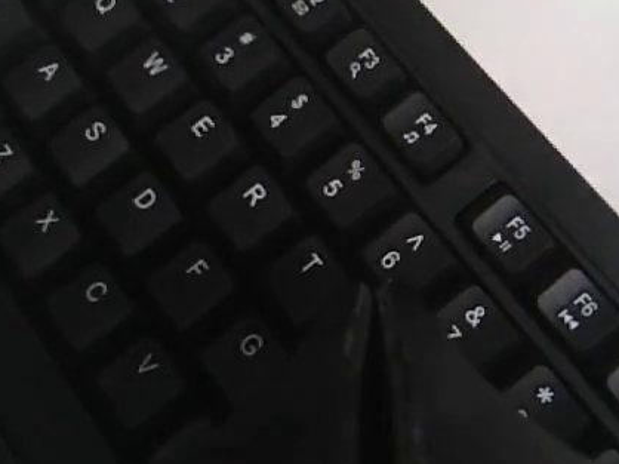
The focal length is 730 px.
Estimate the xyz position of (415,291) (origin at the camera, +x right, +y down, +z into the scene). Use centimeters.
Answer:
(2.1, 1.2, 14.7)

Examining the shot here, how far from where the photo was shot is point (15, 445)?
15.8cm

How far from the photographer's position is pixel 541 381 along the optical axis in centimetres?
14.0

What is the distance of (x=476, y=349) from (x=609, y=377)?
0.083 feet

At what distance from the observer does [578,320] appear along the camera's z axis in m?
0.141

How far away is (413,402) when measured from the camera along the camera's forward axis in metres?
0.080

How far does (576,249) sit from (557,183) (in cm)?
1.4

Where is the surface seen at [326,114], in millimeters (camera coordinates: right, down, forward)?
(4, -25, 154)

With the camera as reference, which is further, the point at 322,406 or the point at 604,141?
the point at 604,141

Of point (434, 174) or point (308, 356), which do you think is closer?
point (308, 356)

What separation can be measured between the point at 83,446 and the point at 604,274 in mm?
109

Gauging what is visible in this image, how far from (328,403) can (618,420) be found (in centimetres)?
8.3

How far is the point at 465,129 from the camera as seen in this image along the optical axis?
0.498ft

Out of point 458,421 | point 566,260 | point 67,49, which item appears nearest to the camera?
point 458,421

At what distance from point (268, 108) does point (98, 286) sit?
0.168ft

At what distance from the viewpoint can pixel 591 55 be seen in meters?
0.172

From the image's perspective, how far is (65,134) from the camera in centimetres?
16.3

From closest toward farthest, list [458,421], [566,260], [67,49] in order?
[458,421] → [566,260] → [67,49]

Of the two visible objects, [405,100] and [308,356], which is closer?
[308,356]

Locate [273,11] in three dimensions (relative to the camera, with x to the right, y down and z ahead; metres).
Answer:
(-0.008, -0.050, 0.162)

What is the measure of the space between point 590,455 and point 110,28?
133mm

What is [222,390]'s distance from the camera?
0.150 m

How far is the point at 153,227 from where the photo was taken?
15.7 centimetres
